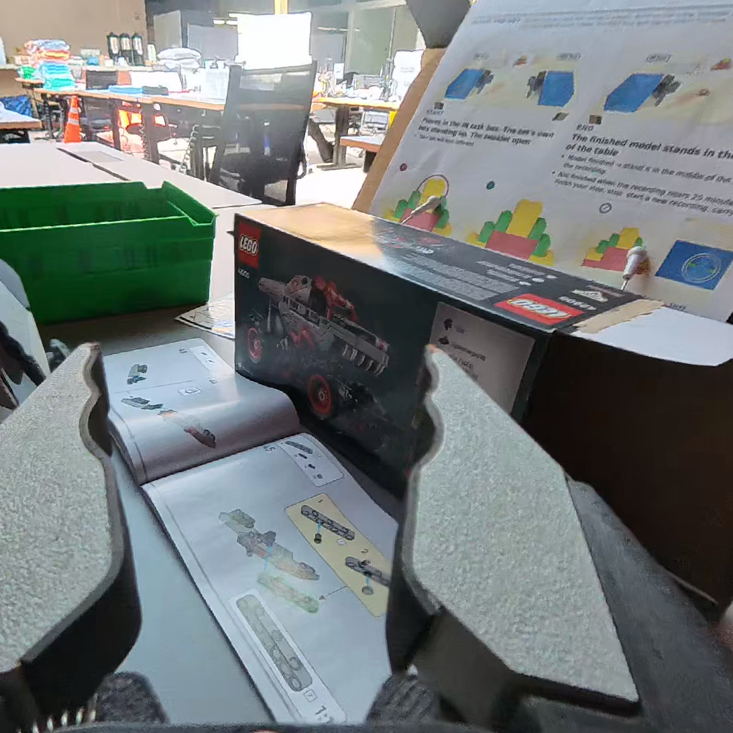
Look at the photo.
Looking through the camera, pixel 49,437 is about 8.8 cm away.
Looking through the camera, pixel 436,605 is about 7.0 cm away.
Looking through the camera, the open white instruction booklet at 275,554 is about 29.4 cm away.
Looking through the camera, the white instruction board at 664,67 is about 40.3 cm away.
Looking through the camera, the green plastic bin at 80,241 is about 49.0 cm away.
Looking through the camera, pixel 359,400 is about 35.6 cm away.
